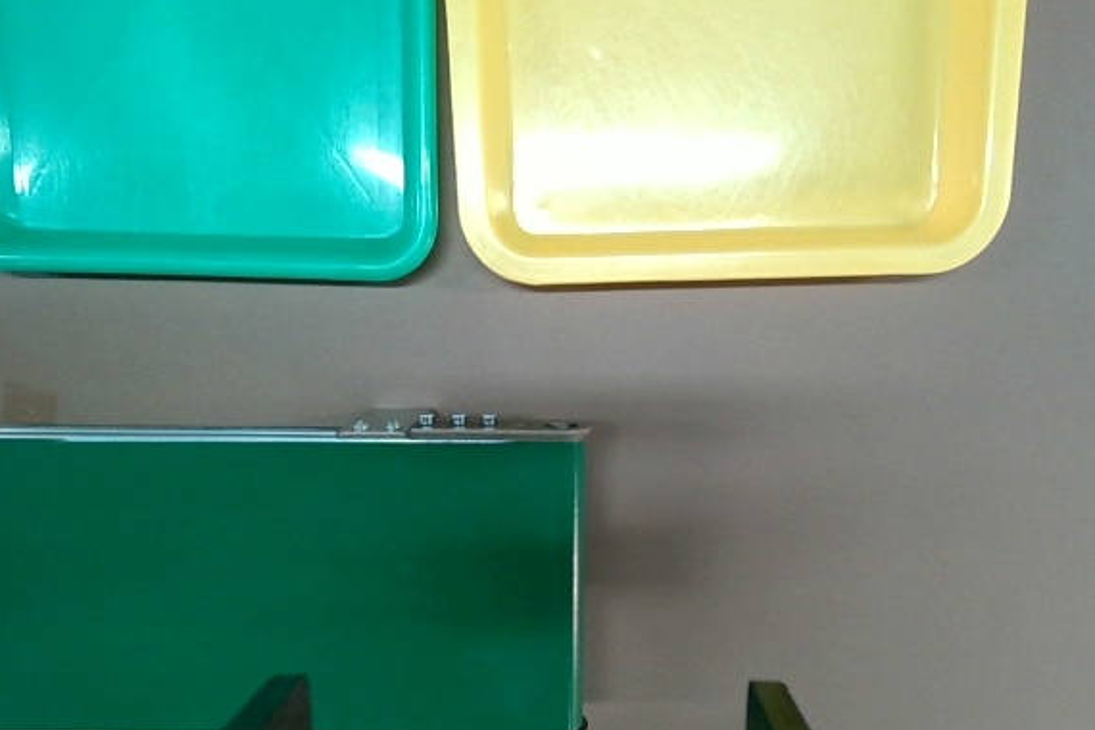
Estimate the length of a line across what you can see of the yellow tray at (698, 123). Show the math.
Real span: about 26.4 cm
Opposite edges: (456, 125), (1015, 125)
Apparent span = 1015 - 456 = 559 px
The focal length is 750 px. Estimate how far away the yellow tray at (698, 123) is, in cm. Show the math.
Depth = focal length * real span / apparent span = 750 * 26.4 / 559 = 35.4 cm
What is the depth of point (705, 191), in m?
0.380
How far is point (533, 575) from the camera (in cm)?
35.4
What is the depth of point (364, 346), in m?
0.398
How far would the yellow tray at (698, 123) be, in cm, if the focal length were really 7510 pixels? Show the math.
Depth = focal length * real span / apparent span = 7510 * 26.4 / 559 = 354.7 cm
